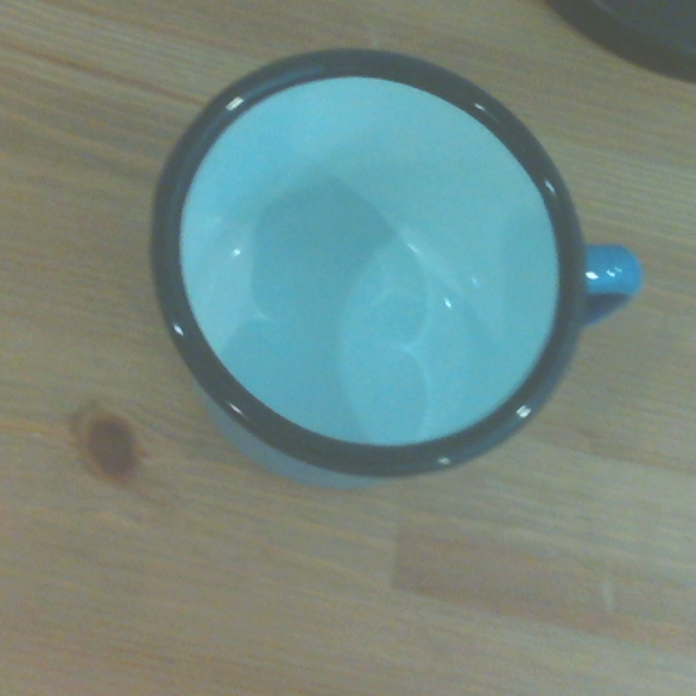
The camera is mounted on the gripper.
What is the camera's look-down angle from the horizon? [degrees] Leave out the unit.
75

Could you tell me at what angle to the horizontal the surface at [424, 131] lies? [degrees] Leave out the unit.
81

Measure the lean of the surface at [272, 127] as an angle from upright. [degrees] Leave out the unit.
6

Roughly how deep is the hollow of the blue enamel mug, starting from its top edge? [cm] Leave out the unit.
7.6

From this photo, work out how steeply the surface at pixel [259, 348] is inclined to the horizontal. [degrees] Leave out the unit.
6

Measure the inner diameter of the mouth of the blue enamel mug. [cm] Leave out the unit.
8.2

